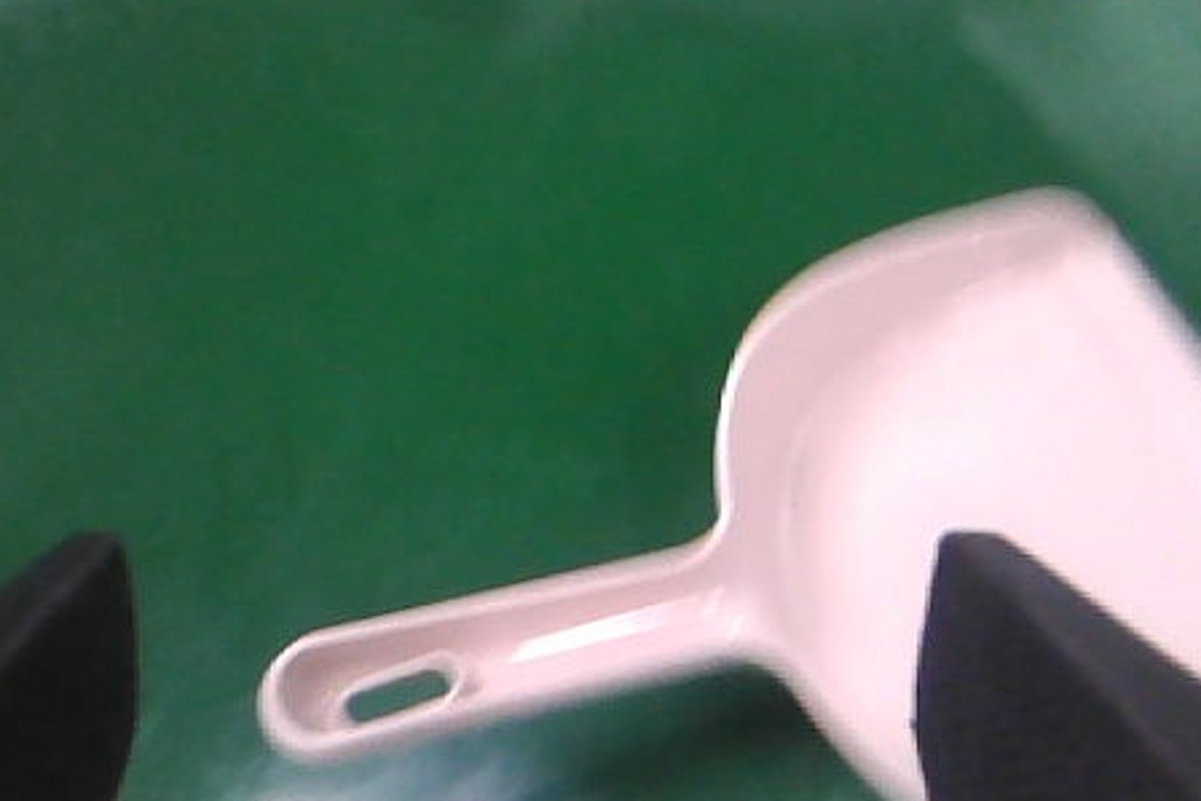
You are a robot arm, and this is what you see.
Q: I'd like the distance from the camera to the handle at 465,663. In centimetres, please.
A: It's roughly 32.9 centimetres from the lens.
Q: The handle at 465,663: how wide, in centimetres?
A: About 3.1 centimetres, judging by the image.
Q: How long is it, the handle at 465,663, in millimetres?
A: About 122 millimetres.
